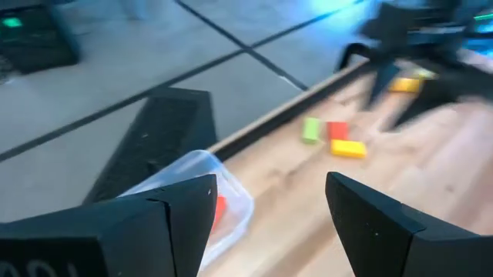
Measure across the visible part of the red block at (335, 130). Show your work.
Real size ≈ 4.0 cm
Edge pixels: (327, 131), (347, 130)
Size in pixels = √((347 - 327)² + (131 - 130)²) = 20 px
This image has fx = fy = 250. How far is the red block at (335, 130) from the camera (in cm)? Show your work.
Depth = focal length · real size / size in pixels = 250 · 4.0 / 20 = 50.0 cm
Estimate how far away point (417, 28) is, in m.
0.213
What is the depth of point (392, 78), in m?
0.311
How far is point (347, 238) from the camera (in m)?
0.088
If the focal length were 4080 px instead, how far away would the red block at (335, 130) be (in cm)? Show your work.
Depth = focal length · real size / size in pixels = 4080 · 4.0 / 20 = 816.0 cm
